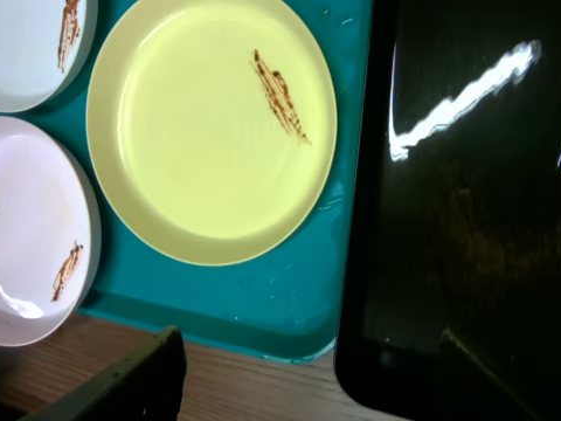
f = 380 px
The Euclidean distance from the gripper fingertips to the smeared plate near x=14, y=42 is 0.369m.
